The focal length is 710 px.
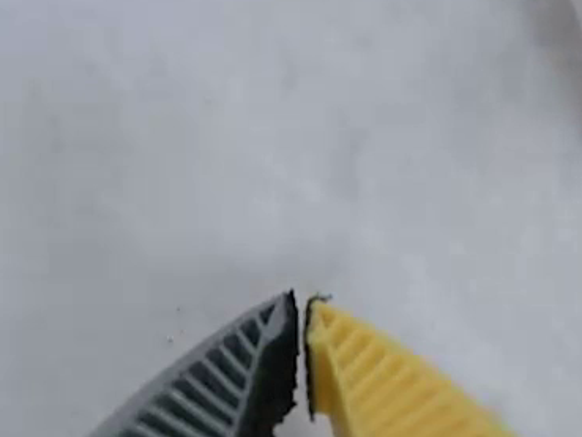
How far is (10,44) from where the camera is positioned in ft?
0.644

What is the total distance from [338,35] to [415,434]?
0.313ft

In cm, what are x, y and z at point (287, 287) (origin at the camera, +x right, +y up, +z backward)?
(-0.1, -1.6, -16.2)

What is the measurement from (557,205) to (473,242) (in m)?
0.018

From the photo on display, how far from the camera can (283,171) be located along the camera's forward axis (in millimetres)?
164

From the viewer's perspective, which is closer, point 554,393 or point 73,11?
point 554,393

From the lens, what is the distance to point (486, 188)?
0.146 m

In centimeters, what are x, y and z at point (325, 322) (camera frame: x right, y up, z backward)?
(0.6, -1.8, -12.5)

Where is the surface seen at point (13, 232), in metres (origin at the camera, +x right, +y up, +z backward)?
(-0.071, -0.004, -0.191)

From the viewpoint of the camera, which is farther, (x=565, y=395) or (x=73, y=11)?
(x=73, y=11)

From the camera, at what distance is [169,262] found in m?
0.174

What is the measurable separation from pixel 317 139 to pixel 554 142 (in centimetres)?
5.2

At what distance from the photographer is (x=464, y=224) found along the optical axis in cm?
14.7

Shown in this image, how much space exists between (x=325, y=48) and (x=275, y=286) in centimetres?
5.6

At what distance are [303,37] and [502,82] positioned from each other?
0.047 metres

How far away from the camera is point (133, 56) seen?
0.596ft

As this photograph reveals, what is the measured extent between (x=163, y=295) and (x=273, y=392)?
6.6 cm

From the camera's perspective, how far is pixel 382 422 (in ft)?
0.334

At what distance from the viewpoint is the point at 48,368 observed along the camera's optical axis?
18.5cm

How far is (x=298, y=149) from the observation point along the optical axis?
163 millimetres
